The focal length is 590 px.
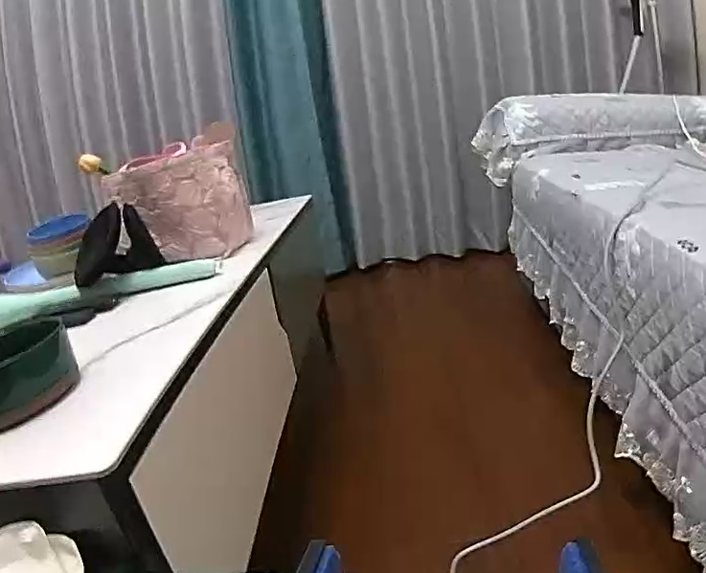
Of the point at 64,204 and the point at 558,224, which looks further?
the point at 64,204

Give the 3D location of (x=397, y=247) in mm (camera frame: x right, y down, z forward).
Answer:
(164, -150, 2238)

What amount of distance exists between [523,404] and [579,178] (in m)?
0.48

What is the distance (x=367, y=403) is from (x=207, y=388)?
0.72m

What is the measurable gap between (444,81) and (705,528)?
1.81 metres

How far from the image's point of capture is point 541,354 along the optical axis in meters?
1.32

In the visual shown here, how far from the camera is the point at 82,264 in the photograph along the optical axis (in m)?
0.80

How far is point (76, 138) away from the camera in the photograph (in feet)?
6.93

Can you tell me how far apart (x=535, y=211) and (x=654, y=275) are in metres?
0.68

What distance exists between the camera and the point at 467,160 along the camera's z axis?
2.10m

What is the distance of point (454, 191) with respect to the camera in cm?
214.6

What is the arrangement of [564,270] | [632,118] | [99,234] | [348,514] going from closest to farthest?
[99,234] → [348,514] → [564,270] → [632,118]

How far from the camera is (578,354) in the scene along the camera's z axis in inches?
39.23

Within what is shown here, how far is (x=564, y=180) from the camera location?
113.8 cm

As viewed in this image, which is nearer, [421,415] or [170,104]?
[421,415]

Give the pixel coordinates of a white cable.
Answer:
[531, 520]

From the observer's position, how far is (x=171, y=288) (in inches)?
31.46

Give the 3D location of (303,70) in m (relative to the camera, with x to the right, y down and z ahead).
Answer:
(-0.192, -0.765, 1.973)
